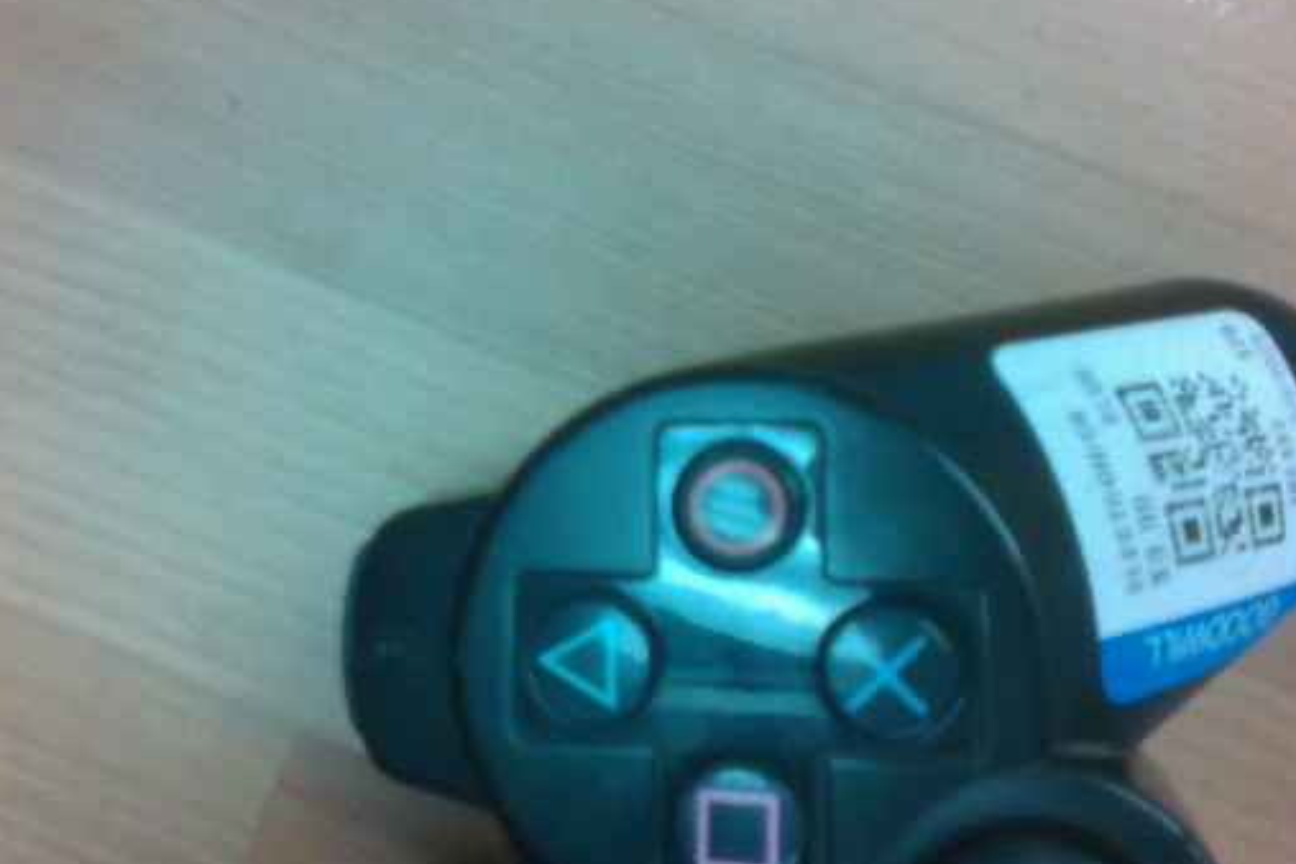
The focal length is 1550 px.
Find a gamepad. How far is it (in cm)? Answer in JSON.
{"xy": [834, 676], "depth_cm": 11.8}
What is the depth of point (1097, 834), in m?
0.114
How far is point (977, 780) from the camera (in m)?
0.116
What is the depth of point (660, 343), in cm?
16.5
